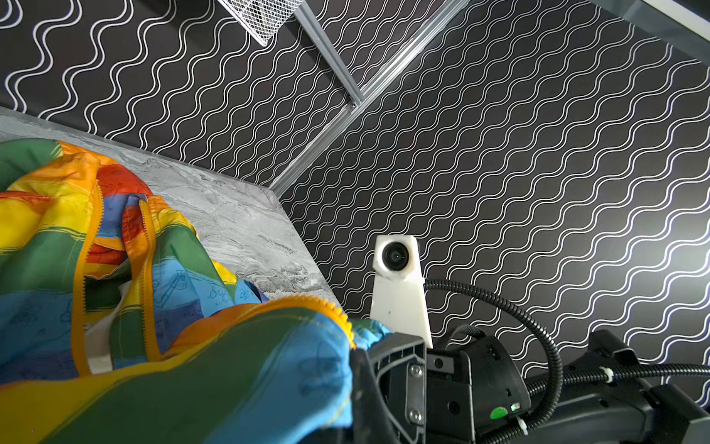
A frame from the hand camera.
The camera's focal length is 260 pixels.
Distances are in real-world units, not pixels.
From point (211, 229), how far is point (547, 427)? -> 55 cm
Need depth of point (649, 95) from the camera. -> 53 cm
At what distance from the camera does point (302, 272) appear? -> 68 cm
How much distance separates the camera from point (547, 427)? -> 25 cm
